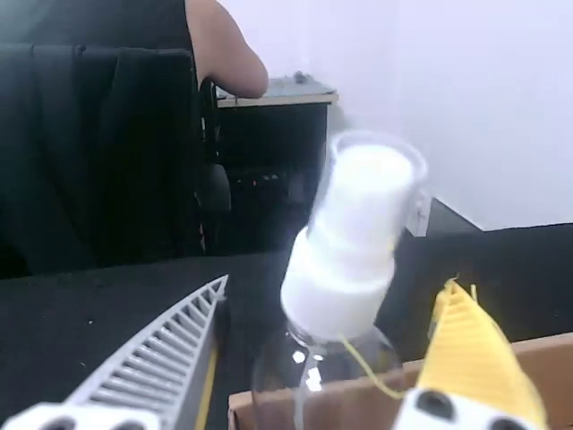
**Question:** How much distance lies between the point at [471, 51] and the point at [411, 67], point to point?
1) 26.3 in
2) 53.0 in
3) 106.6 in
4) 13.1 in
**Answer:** 4)

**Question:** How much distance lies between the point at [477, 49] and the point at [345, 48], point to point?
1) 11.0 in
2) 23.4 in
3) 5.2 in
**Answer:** 2)

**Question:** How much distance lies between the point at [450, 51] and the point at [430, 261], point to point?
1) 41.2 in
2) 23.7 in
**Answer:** 1)

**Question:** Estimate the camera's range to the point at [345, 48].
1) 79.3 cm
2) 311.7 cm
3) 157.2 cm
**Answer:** 3)

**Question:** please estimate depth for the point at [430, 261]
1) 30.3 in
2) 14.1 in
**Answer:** 2)

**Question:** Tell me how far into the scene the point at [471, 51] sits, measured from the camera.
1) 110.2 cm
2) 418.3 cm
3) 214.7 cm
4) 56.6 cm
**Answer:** 1)

